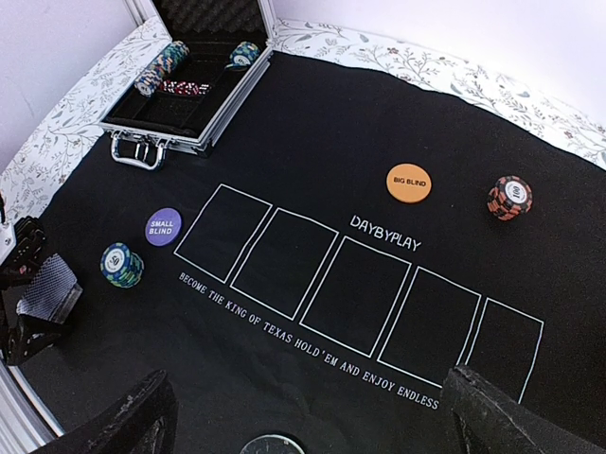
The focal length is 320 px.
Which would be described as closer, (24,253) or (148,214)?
(24,253)

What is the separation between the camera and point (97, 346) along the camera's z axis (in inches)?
11.17

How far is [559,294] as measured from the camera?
25.5cm

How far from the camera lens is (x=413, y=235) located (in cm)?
30.4

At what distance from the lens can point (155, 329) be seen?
0.946 feet

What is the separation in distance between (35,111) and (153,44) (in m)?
0.316

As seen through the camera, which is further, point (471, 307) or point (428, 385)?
point (471, 307)

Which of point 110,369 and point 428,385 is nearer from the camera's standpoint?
point 428,385

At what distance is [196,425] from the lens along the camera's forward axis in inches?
9.58

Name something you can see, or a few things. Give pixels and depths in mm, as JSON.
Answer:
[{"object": "purple small-blind disc", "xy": [163, 227], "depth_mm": 337}, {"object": "orange big-blind disc", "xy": [409, 182], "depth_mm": 329}]

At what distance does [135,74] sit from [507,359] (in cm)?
69.9

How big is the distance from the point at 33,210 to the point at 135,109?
23.4cm

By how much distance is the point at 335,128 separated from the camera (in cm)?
37.6

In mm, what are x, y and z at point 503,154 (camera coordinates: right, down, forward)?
(242, -86, 336)

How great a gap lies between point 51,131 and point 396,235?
62.9 centimetres

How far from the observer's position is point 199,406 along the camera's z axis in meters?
0.252

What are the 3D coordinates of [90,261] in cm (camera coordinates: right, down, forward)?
(-26.0, 4.4, 33.2)

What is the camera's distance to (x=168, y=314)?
29.4 centimetres
